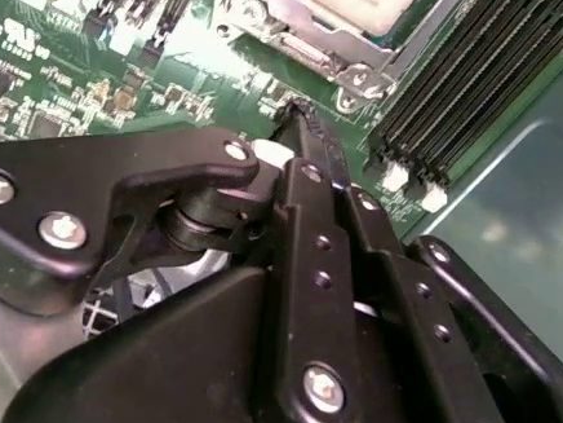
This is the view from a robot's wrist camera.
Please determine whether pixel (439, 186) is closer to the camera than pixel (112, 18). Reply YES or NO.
NO
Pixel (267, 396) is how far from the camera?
Relative to the camera, pixel (267, 396) sits at a depth of 0.066 metres.
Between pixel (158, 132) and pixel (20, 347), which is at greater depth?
Of the two, pixel (158, 132) and pixel (20, 347), the farther is pixel (158, 132).
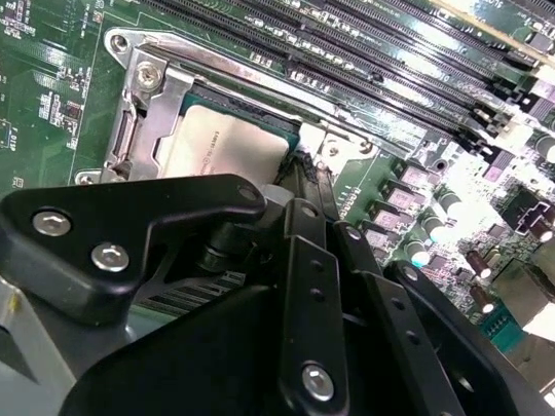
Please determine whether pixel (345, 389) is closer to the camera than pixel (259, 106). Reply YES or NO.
YES
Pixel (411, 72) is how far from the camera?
Relative to the camera, pixel (411, 72) sits at a depth of 0.141 metres.
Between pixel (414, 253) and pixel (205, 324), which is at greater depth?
Of the two, pixel (414, 253) and pixel (205, 324), the farther is pixel (414, 253).
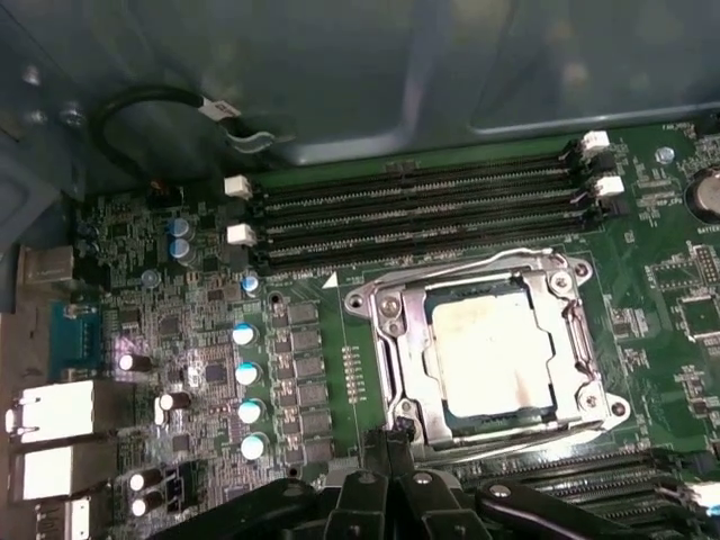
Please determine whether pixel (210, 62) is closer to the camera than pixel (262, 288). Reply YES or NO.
YES
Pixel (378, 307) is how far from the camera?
Relative to the camera, pixel (378, 307) sits at a depth of 0.178 metres.
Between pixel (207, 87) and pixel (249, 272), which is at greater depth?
Of the two, pixel (207, 87) and pixel (249, 272), the farther is pixel (249, 272).
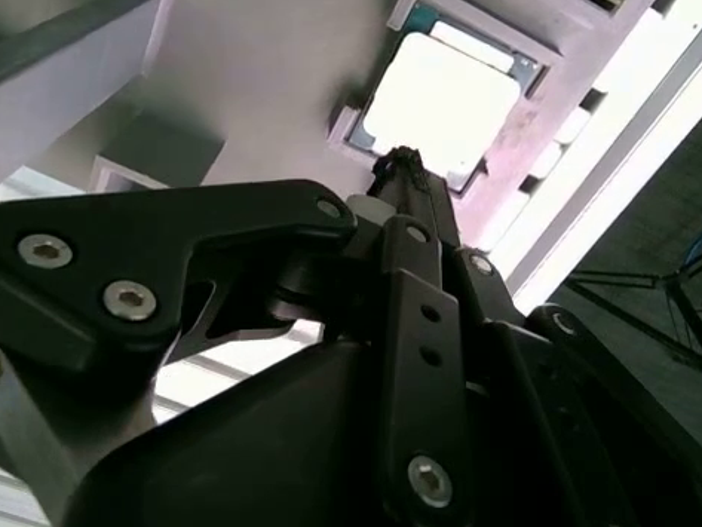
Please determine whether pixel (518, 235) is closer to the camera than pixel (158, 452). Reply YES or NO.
NO
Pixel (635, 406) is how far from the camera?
Relative to the camera, pixel (635, 406) sits at a depth of 0.104 metres.
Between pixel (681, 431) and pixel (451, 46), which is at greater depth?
Of the two, pixel (681, 431) and pixel (451, 46), the farther is pixel (451, 46).
